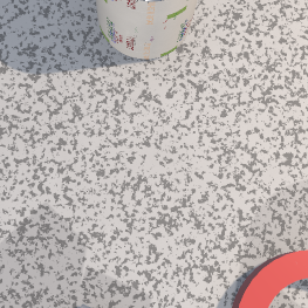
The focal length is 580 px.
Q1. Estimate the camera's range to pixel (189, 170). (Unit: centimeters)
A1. Close to 44.5 cm.

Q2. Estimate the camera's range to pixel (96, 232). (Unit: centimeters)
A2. Close to 43.3 cm.

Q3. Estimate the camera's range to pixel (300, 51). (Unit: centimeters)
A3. Close to 46.8 cm.

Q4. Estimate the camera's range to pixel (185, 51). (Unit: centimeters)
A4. Close to 46.3 cm.

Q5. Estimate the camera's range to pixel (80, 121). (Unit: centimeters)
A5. Close to 44.8 cm.

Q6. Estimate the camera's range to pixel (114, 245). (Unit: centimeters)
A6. Close to 43.1 cm.

